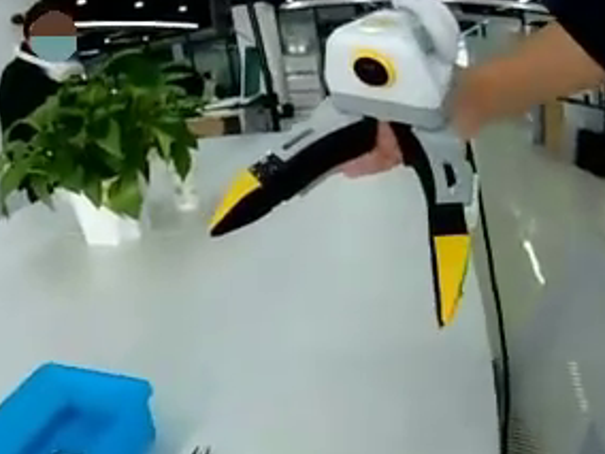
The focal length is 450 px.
From where the picture was taken, the point at column 454, row 67 is about 27.7 centimeters away.
From the viewpoint of this photo, the point at column 94, row 216 is 74.7 centimeters away.
Comparing the point at column 211, row 169 with the point at column 508, row 82, the object at greater depth is the point at column 211, row 169.
Of the point at column 79, row 414 and the point at column 422, row 67, the more distant from the viewpoint is the point at column 79, row 414.
The vector from the point at column 211, row 169 to the point at column 56, row 216 has a length of 46.6 centimeters.
From the point at column 422, row 67 to the point at column 454, row 67 it is 4.4 centimeters.
The scene depth at the point at column 56, row 216 is 102.1 centimeters.
